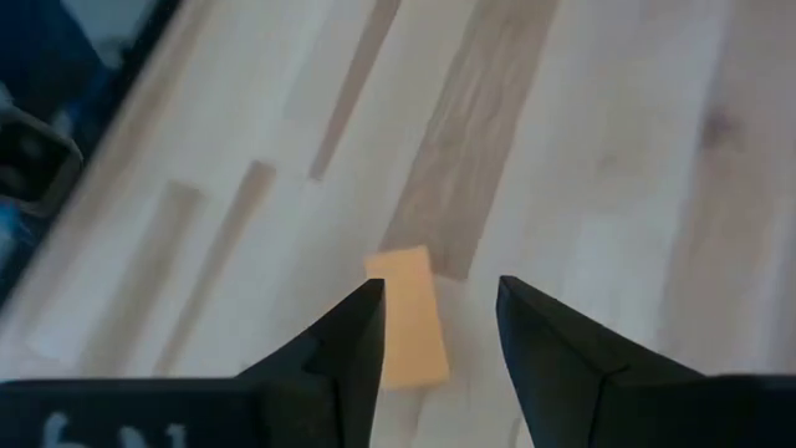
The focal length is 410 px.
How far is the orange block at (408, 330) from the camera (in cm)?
19.0
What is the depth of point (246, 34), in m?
0.28
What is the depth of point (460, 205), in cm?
21.9
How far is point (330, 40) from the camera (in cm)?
26.5
